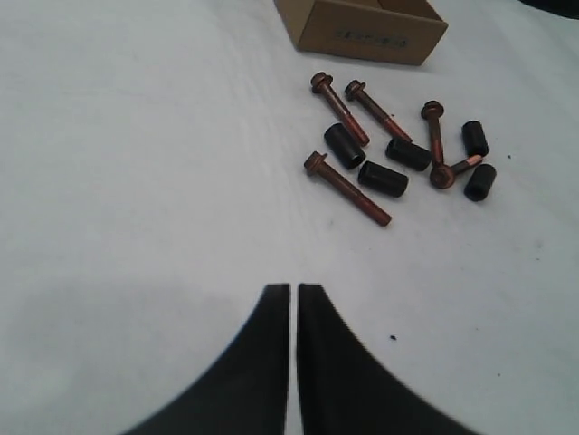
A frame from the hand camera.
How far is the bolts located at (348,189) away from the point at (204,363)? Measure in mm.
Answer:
~164 mm
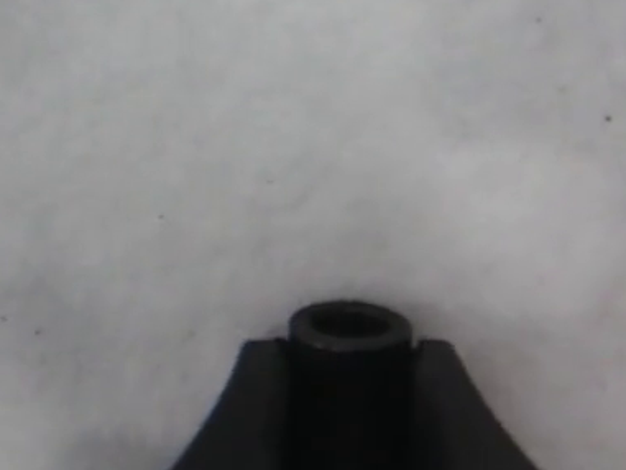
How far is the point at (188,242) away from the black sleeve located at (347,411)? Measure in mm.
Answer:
~33 mm
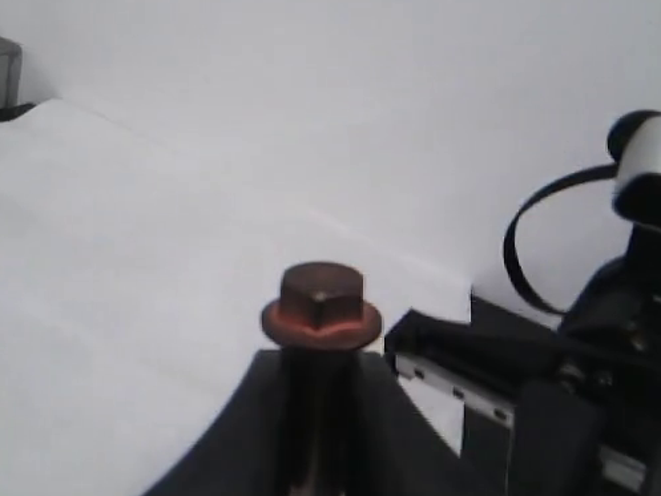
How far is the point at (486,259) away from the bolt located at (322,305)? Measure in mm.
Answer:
~678 mm
